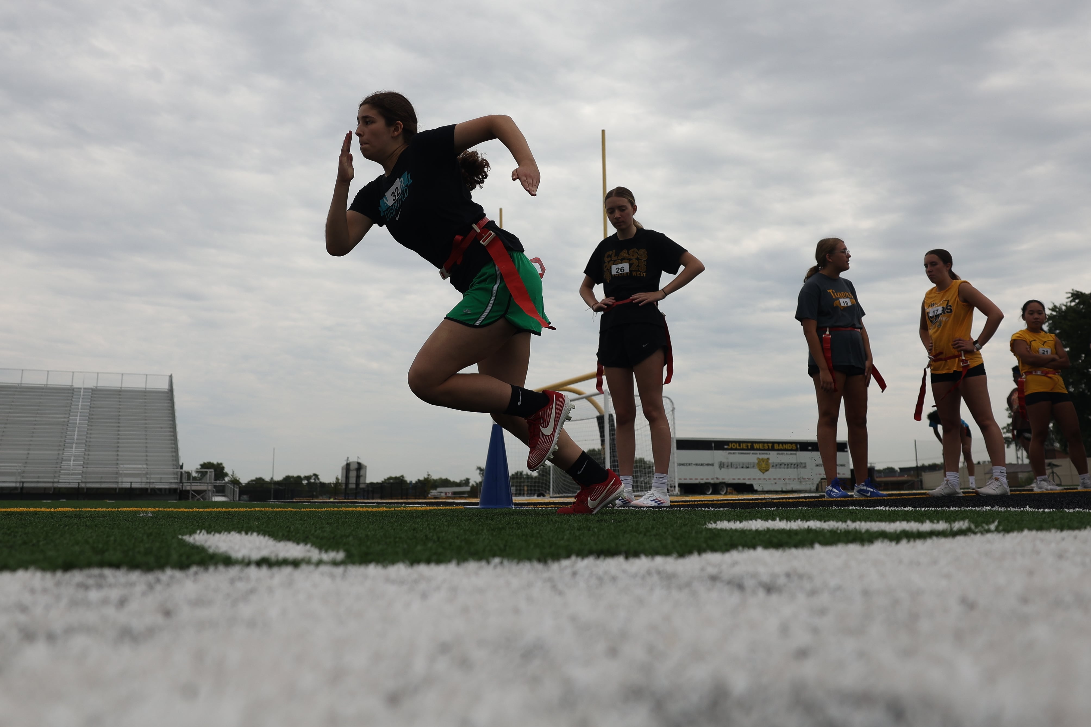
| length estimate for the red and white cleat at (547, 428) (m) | 0.3 |
